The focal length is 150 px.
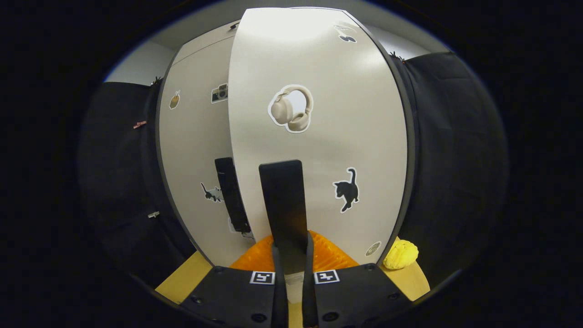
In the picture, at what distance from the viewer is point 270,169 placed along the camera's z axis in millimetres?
99

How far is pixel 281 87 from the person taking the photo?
11.1 centimetres

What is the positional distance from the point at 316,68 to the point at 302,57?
2.2 cm

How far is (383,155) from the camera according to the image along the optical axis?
0.479 ft

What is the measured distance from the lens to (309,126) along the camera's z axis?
12.3 cm

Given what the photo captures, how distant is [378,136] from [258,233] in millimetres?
172

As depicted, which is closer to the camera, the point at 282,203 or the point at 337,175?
the point at 282,203

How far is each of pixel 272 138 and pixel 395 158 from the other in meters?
0.148

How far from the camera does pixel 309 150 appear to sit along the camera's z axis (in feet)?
0.418

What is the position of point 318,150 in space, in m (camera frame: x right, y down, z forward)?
(0.023, -0.018, 0.129)

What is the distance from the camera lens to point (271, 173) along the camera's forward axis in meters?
0.099

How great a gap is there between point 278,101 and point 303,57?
67mm

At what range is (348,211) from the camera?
0.150 metres

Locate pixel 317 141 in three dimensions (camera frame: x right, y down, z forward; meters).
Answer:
(0.022, -0.027, 0.127)

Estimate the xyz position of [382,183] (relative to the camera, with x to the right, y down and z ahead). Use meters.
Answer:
(0.109, 0.022, 0.152)

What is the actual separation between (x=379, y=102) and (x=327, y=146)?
0.312 ft

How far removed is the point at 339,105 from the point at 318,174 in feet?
0.262

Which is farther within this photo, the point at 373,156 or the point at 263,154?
the point at 373,156

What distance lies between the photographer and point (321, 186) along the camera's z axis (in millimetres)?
138

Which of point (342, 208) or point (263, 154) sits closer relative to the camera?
point (263, 154)

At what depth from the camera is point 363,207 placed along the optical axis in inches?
6.00
